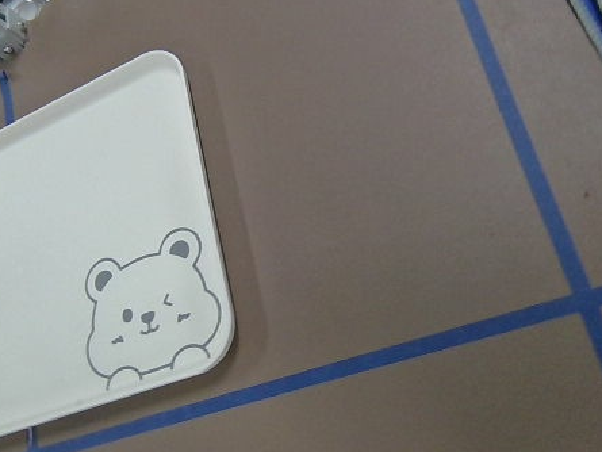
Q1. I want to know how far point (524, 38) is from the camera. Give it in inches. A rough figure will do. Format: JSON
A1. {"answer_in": 16}

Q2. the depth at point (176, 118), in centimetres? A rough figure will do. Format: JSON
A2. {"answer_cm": 49}

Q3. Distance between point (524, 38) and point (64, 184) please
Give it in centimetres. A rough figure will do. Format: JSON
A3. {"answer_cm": 36}

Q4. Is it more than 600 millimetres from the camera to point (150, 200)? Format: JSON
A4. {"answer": false}

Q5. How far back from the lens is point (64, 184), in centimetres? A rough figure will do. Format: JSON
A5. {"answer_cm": 51}

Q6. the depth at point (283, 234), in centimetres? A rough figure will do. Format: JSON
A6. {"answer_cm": 42}

